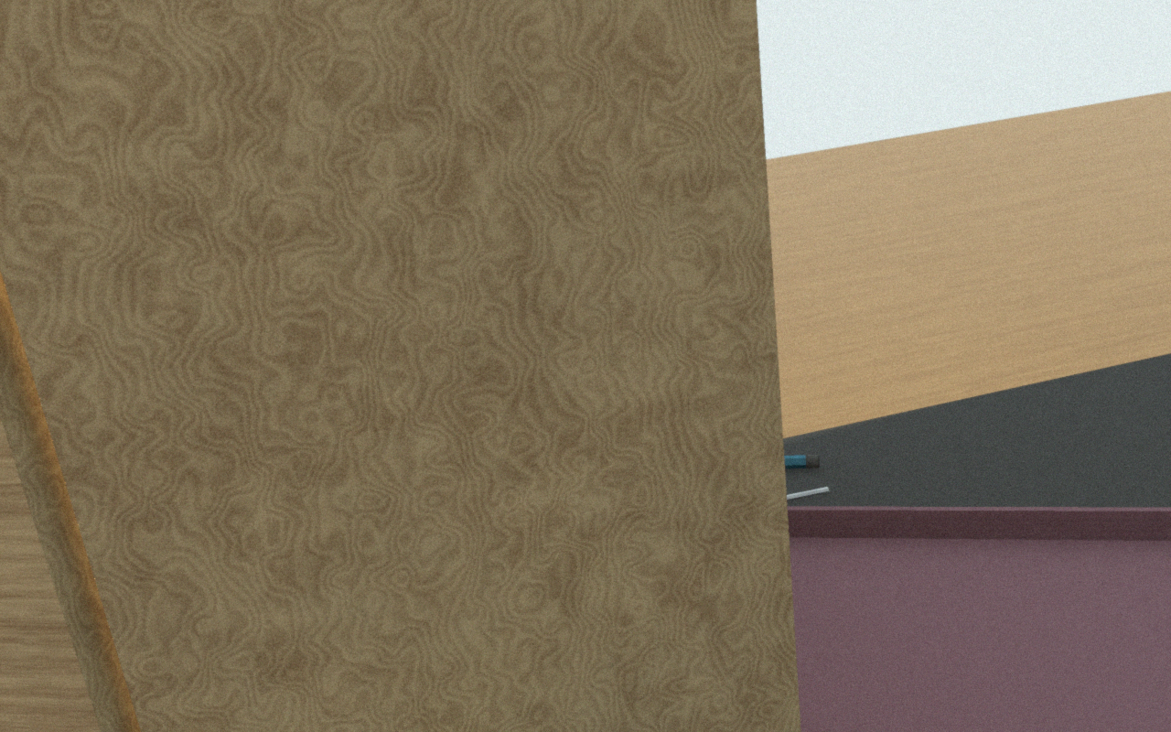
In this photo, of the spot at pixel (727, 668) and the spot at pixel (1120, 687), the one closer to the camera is the spot at pixel (727, 668).
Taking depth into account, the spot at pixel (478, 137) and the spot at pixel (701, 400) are 10.0 cm apart.
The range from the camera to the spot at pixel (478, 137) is 28.8 cm.
